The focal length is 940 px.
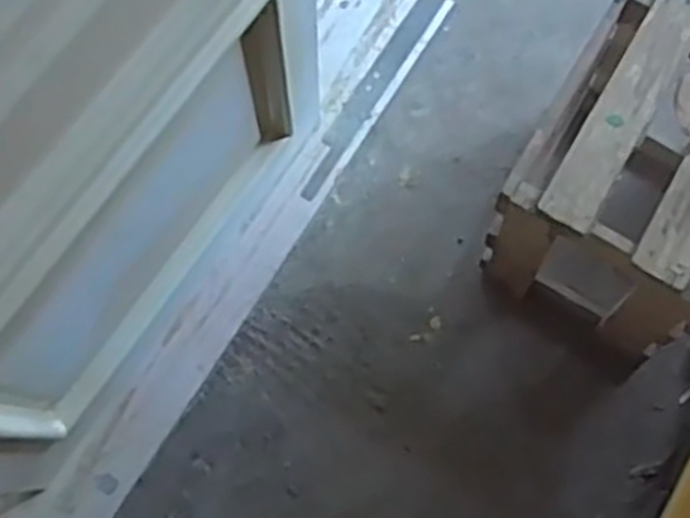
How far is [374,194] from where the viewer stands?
164.4 centimetres

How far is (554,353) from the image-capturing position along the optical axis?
61.93 inches

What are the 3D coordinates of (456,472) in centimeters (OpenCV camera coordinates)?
(18.2, 34.1, 151.6)

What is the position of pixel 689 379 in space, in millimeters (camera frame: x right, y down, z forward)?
(579, 204, 1527)

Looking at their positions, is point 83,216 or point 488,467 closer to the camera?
point 83,216

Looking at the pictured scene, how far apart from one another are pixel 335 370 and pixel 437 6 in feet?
2.296

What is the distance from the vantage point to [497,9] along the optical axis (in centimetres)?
173.4

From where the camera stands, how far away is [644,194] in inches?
61.52

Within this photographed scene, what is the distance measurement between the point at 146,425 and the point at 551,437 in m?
0.658

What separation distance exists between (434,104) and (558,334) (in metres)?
0.473

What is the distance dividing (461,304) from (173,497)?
0.553m

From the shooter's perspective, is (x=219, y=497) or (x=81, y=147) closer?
(x=81, y=147)

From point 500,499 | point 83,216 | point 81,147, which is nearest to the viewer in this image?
point 81,147

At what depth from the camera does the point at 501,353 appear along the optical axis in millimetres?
1572

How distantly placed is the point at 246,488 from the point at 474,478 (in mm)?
366

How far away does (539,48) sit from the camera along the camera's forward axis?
1.721m

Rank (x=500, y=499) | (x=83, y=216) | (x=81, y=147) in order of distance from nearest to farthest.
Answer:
(x=81, y=147) < (x=83, y=216) < (x=500, y=499)

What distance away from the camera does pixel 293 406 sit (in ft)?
5.213

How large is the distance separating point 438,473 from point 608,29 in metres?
0.743

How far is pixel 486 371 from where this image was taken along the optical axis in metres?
1.562

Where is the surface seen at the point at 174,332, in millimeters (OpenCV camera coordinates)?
(-270, 118, 1601)

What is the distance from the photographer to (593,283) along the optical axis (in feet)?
4.793
